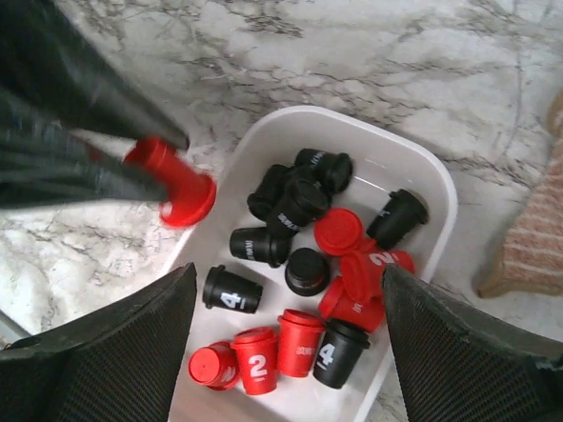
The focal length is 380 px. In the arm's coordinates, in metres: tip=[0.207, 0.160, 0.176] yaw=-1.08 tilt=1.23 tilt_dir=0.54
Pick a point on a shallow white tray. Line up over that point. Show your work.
Shallow white tray: at (306, 419)
Going straight down, the gripper lands at: (312, 317)
Gap right in the image ≈ -0.010 m
Gap up in the image ≈ -0.072 m
Image right, in the arm's axes = (cos(yaw), sin(yaw)) = (cos(-1.08), sin(-1.08)) = (0.471, -0.882)
Image up, in the arm's axes = (-sin(yaw), cos(yaw)) = (0.882, 0.471)
Move = gap right × image right + gap up × image up = -0.010 × (0.471, -0.882) + (-0.072) × (0.882, 0.471) = (-0.068, -0.025) m
New position = tip + move = (0.207, 0.160) + (-0.068, -0.025) = (0.139, 0.135) m
Length of the move = √((-0.068)² + (-0.025)²) = 0.072 m
Lined up already (within 0.02 m)? 0.072 ≥ 0.02, so no
